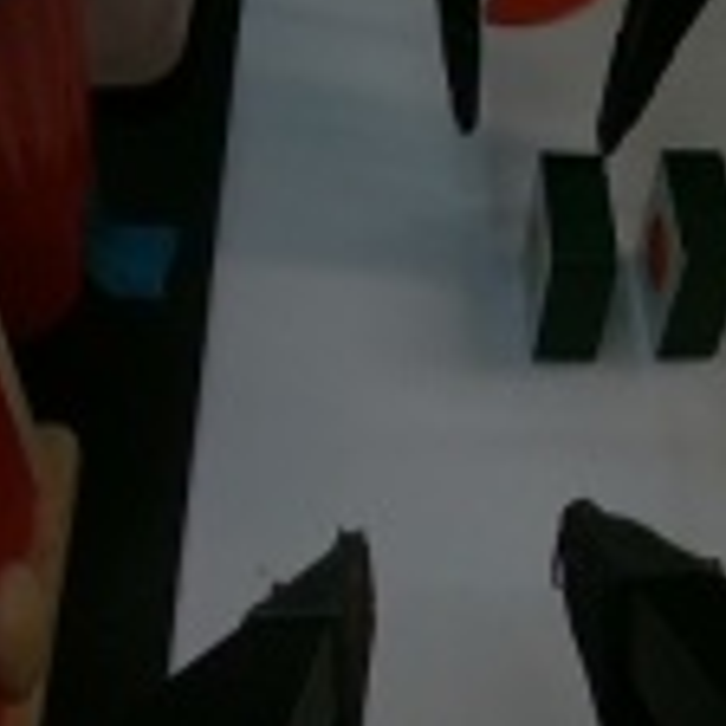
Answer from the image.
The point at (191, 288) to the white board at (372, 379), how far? 2.7 inches.
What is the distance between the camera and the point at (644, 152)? 14.6 inches.
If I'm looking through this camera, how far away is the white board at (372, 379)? 12.7 inches.
